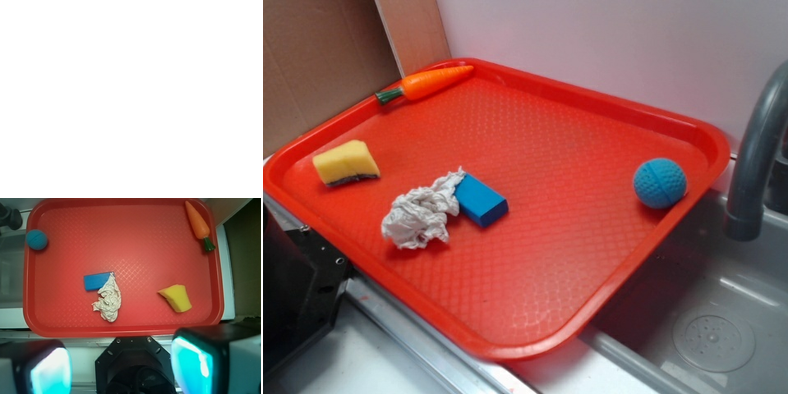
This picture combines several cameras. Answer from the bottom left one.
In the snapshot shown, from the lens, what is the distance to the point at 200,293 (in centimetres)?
29.4

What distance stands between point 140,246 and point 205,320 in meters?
0.205

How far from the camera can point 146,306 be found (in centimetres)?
28.3

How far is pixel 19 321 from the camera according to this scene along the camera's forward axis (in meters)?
0.270

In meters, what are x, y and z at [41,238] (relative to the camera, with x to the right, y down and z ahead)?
(-0.174, -0.115, 0.258)

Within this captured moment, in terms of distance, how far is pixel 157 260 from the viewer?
294 millimetres

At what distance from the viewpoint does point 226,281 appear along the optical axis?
30.6 cm

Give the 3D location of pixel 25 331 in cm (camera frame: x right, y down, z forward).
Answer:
(-22.0, 7.5, 26.9)

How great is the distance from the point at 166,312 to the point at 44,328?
0.809ft

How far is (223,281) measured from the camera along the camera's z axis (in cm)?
30.4

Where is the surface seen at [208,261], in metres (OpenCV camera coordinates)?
(0.168, -0.075, 0.301)

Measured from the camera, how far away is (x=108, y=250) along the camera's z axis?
11.41 inches

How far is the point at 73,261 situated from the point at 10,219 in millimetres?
168

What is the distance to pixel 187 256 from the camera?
29.9cm

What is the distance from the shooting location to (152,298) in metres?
0.285

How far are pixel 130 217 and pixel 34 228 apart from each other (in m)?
0.210

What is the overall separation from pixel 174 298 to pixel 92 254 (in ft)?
0.615

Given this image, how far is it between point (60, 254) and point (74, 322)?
14.6cm
